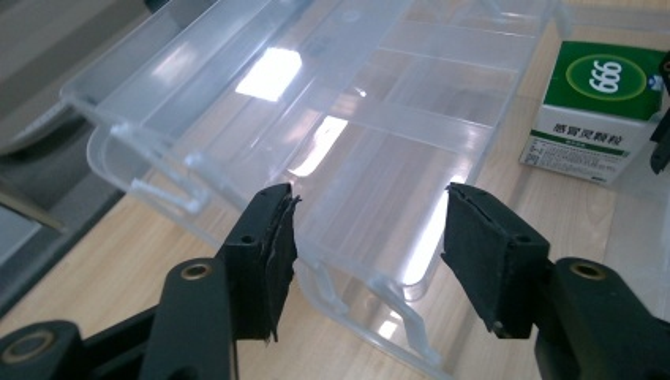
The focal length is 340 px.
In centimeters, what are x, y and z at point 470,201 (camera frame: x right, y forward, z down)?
(3.6, 9.2, 0.3)

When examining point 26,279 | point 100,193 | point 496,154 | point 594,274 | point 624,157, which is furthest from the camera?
point 100,193

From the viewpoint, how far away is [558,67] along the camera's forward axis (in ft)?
0.927

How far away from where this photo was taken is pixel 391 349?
0.269 metres

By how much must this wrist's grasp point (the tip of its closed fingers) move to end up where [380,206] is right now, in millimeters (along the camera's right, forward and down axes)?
(34, 223, 9)

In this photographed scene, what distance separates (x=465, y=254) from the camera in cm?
9.3

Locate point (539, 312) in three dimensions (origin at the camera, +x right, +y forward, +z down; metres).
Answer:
(0.044, 0.073, 0.026)

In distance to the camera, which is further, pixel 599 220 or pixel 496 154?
pixel 496 154

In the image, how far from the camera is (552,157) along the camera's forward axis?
0.990 ft

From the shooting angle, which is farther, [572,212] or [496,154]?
[496,154]

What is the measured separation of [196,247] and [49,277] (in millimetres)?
176

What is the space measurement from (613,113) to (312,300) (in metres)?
0.268

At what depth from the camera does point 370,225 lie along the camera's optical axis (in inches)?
12.94

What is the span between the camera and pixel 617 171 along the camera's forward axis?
28.2 cm

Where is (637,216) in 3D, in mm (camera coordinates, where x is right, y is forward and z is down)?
(251, 282, 22)

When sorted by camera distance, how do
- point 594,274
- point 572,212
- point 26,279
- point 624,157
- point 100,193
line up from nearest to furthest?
point 594,274, point 624,157, point 572,212, point 26,279, point 100,193

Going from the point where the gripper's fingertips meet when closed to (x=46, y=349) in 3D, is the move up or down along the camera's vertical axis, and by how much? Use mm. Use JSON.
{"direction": "down", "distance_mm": 17}

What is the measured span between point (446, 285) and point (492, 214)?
221 mm

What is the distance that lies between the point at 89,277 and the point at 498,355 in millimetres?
403

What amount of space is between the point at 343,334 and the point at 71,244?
4.249 ft

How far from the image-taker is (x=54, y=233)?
1.207 metres

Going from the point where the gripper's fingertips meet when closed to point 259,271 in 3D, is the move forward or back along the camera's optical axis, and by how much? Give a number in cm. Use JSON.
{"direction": "back", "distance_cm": 3.9}

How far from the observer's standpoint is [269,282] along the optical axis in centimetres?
7.8

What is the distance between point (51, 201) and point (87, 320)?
1309 mm

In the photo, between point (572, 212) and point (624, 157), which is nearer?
point (624, 157)

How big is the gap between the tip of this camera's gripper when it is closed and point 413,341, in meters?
0.193

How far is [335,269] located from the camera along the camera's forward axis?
12.31 inches
